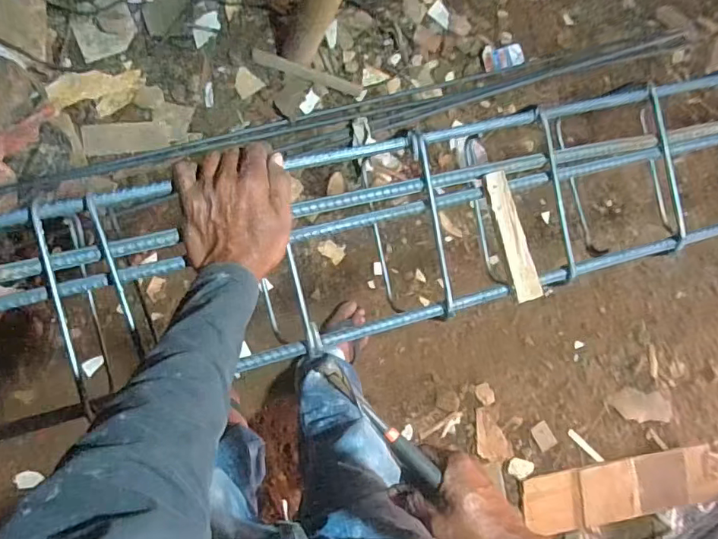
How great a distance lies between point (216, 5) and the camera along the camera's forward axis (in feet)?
4.100

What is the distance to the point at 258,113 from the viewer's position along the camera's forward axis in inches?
49.23

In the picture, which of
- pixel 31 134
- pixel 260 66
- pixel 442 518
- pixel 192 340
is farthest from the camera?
pixel 260 66

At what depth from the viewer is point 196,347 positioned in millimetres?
372

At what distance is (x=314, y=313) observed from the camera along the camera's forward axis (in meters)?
1.246

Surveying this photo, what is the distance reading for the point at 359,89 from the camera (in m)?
1.322

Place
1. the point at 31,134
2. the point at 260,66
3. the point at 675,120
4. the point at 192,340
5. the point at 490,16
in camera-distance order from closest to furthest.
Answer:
the point at 192,340, the point at 31,134, the point at 260,66, the point at 490,16, the point at 675,120

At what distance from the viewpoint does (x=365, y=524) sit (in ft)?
1.944

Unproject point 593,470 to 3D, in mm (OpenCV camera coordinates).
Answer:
(597, 517, 1376)

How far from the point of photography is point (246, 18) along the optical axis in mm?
1270

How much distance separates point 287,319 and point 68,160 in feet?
2.126

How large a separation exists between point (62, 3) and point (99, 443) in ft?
4.074

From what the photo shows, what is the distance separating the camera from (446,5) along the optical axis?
1.402 meters

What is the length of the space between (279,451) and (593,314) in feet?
2.969

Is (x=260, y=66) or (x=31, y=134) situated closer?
(x=31, y=134)

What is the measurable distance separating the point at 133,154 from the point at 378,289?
0.691m

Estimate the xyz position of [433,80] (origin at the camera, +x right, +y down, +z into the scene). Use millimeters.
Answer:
(195, -505, 1377)

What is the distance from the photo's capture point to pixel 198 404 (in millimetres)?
341

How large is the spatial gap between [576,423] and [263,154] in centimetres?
124.3

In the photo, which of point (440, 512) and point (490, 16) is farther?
point (490, 16)

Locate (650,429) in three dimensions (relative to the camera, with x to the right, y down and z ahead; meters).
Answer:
(0.769, 0.426, 1.433)

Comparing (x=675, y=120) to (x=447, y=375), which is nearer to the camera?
(x=447, y=375)

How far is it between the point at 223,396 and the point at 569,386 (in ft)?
4.046
